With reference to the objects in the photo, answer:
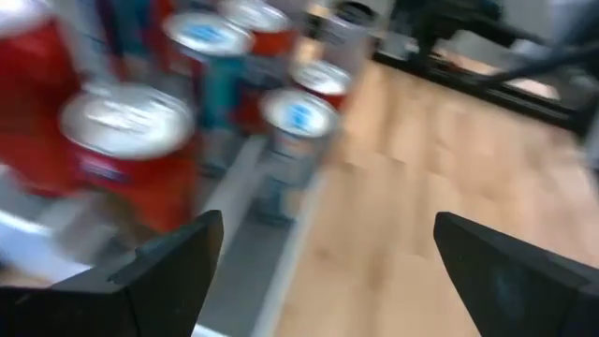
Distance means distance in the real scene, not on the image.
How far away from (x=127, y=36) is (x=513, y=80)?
0.688 m

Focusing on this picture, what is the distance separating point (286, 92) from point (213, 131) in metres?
0.068

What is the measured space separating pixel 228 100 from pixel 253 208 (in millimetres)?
134

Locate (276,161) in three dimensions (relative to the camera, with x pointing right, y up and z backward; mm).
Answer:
(-20, 8, -245)

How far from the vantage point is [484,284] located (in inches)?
3.22

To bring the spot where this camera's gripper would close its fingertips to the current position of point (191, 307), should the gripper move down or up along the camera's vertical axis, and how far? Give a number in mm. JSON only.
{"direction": "down", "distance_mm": 19}

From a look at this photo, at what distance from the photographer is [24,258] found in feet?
0.824

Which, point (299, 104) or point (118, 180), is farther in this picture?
point (299, 104)

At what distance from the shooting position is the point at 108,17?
20.1 centimetres

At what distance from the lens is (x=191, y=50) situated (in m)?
0.197

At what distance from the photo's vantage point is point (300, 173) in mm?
251

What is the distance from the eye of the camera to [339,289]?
330 mm

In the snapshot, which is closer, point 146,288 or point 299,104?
point 146,288

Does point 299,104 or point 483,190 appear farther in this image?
point 483,190

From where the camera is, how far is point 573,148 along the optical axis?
604 millimetres

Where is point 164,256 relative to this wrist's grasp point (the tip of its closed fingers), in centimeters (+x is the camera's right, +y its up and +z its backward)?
(-4.2, -0.1, 3.9)

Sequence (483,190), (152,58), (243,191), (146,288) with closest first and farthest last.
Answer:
(146,288)
(152,58)
(243,191)
(483,190)

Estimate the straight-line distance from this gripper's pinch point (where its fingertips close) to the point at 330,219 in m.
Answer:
0.278

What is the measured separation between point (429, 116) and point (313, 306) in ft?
1.382

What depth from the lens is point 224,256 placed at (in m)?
0.289

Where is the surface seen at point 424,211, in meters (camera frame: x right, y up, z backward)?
(0.171, -0.056, -0.424)

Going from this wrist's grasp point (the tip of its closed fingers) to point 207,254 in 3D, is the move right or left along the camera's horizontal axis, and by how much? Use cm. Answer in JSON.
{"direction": "left", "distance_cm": 3.9}

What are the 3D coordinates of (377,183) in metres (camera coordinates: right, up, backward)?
(0.109, -0.017, -0.439)

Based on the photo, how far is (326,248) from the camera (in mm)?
358

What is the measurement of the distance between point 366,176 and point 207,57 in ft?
0.989

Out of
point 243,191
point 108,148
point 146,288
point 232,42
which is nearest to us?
point 146,288

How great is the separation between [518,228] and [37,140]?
1.797 feet
